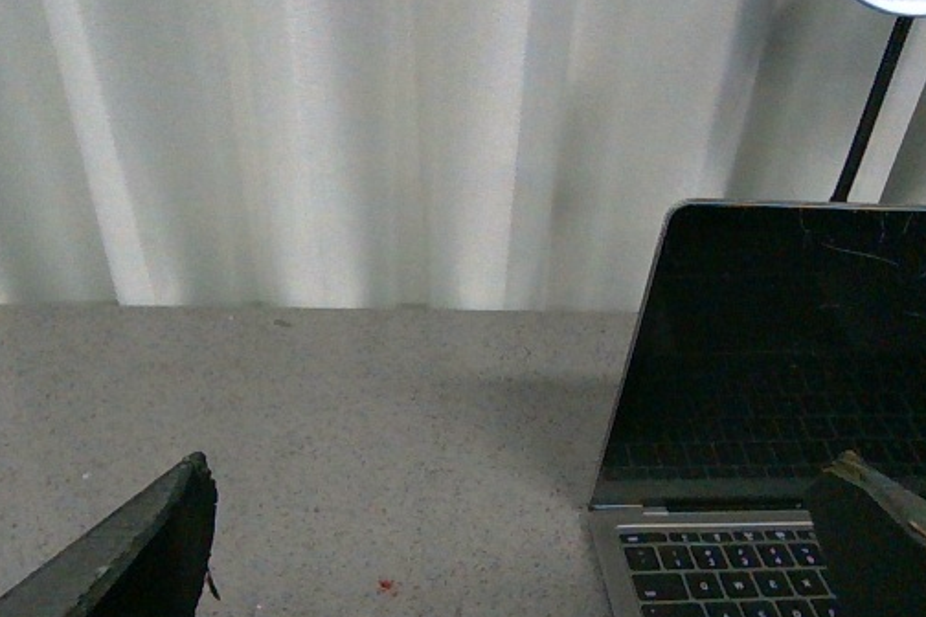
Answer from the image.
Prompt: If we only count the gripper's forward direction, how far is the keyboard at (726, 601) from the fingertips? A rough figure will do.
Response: 18 centimeters

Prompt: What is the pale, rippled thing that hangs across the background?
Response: It looks like a white or light grey curtain.

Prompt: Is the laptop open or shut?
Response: The laptop is open.

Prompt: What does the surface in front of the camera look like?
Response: It is a grey, speckled surface, like a stone countertop.

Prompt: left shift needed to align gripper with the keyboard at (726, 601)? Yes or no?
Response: no

